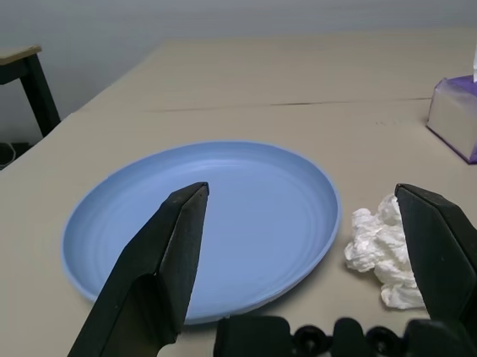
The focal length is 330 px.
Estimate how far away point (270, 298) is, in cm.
17.3
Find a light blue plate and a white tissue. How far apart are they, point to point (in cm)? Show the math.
Light blue plate: pixel (274, 211), depth ~ 25.9 cm
White tissue: pixel (377, 247), depth ~ 19.3 cm
Gap across the image ~ 6.1 cm
Depth gap = 25.9 - 19.3 = 6.6 cm
Straight-line distance = sqrt(gap across the image**2 + depth gap**2) = sqrt(6.1**2 + 6.6**2) = 9.0 cm
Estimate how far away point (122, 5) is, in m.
1.275
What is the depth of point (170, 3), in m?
1.257
